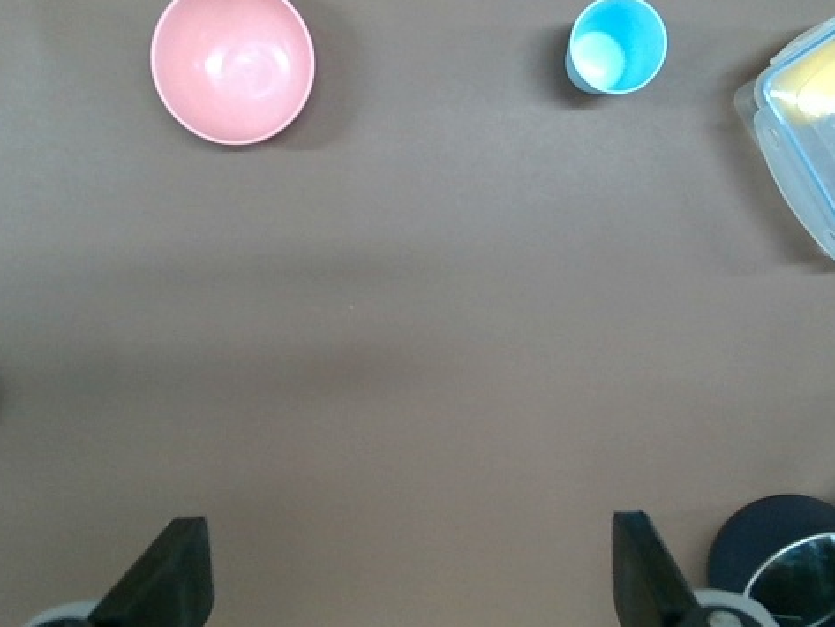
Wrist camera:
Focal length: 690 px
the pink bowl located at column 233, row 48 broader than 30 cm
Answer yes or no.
No
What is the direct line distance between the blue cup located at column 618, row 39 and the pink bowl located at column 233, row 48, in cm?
33.9 cm
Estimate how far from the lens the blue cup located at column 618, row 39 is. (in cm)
60.6 cm
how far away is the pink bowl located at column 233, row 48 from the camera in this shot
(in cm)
59.4 cm
